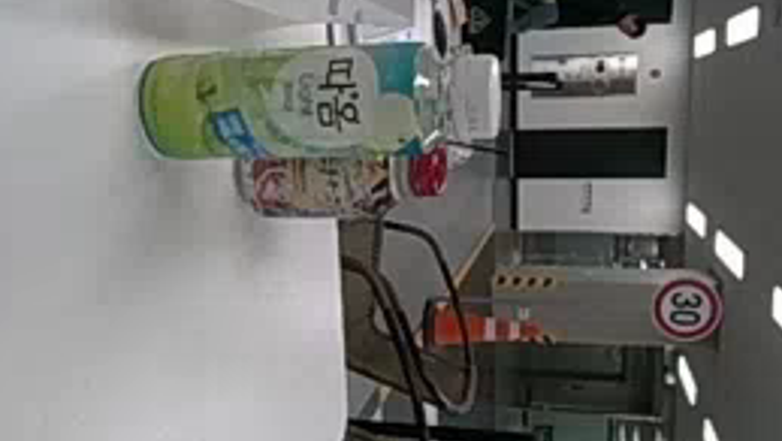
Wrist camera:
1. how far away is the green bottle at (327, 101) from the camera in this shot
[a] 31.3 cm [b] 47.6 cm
a
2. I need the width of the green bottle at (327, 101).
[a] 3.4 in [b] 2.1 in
b
